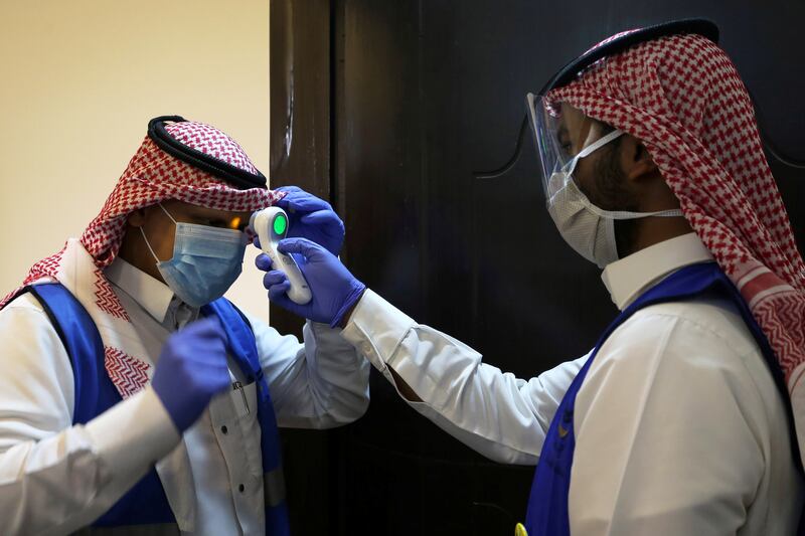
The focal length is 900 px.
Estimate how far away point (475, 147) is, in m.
1.552
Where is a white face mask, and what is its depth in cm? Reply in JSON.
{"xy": [587, 214], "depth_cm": 110.5}
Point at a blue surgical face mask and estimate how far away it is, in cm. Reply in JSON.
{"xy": [201, 261], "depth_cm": 124.6}
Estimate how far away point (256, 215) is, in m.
1.284
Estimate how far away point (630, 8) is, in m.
1.436
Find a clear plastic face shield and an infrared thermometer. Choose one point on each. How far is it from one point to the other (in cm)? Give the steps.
Clear plastic face shield: at (562, 139), depth ≈ 113.7 cm
Infrared thermometer: at (280, 261), depth ≈ 128.7 cm
Difference in the image plane ≈ 40.6 cm
Depth difference = 128.7 − 113.7 = 15.0 cm
Total distance = √(difference in the image plane² + depth difference²) = √(40.6² + 15.0²) = 43.3 cm
